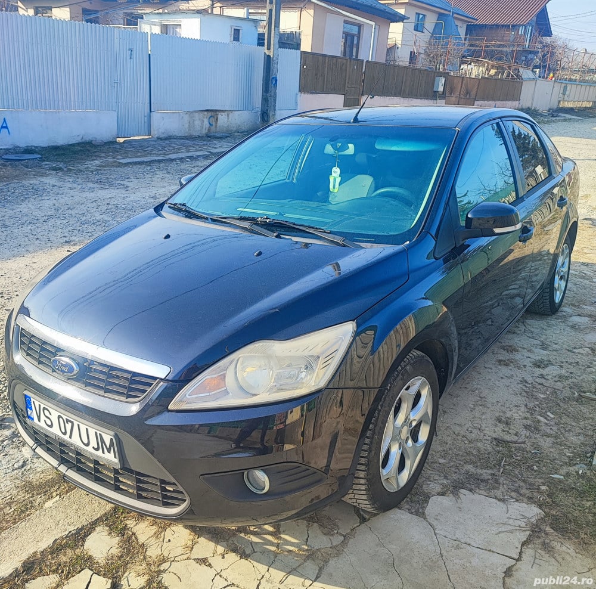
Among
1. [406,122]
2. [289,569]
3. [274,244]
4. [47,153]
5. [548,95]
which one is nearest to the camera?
[289,569]

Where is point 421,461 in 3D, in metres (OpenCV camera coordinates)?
(0.56, 0.76, 2.67)

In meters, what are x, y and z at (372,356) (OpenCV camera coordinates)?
(0.28, 0.23, 2.16)

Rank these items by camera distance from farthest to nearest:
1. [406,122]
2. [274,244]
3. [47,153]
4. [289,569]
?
1. [47,153]
2. [406,122]
3. [274,244]
4. [289,569]

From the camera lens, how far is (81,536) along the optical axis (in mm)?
2352

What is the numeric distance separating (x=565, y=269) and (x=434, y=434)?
2.85 meters

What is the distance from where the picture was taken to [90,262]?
8.98 ft

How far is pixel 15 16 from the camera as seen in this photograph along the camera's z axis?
1163 cm

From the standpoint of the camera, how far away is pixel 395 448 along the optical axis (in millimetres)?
2441

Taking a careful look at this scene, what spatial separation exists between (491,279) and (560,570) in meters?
1.49

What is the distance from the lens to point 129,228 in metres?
3.14

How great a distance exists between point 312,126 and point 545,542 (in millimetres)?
2553

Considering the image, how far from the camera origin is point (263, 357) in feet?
6.65

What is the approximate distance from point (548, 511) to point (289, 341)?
148 cm

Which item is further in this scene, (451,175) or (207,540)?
(451,175)

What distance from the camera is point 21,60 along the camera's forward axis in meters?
12.0

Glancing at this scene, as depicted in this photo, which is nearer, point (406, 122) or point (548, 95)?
point (406, 122)

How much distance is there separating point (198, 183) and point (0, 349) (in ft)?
4.75

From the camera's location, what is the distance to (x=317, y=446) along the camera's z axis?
2031mm

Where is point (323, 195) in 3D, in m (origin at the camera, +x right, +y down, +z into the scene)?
(0.14, -0.53, 3.14)

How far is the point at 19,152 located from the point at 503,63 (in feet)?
101

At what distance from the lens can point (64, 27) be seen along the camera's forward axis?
12.5 meters
